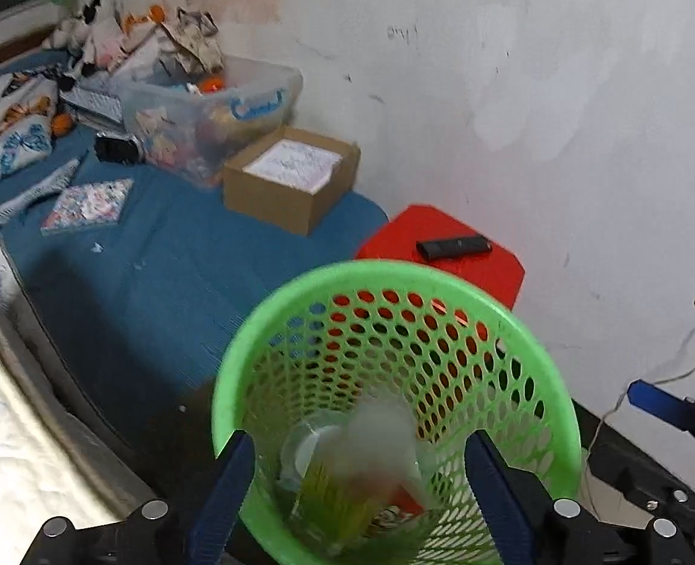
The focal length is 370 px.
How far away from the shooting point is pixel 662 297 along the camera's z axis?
1.980 ft

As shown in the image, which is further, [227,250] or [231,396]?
[227,250]

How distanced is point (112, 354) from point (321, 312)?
1.302ft

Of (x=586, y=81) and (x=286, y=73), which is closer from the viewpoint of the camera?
(x=586, y=81)

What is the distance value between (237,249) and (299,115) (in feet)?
1.410

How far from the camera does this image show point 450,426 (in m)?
0.373

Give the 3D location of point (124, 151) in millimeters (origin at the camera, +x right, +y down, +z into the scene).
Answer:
(-582, -370, 813)

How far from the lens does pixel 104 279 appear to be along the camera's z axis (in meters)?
0.577

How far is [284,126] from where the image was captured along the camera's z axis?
34.76 inches

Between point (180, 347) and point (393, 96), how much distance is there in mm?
651

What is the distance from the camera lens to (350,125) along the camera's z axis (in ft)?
2.725

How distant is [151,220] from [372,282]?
23.43 inches

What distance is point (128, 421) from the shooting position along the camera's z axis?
0.425 meters

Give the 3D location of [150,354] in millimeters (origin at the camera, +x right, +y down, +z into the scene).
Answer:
(-302, 99, 501)

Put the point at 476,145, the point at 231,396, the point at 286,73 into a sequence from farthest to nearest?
1. the point at 286,73
2. the point at 476,145
3. the point at 231,396

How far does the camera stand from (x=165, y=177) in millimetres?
810

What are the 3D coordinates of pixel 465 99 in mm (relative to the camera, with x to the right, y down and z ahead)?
(231, -379, 661)

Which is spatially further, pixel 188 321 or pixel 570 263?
pixel 570 263

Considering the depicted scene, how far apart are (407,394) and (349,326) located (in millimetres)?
129

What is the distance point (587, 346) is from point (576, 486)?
71.2 centimetres

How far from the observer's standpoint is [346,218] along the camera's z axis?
2.658 ft

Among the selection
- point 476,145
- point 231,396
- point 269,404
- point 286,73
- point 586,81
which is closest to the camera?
point 231,396

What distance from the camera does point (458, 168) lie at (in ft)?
2.469
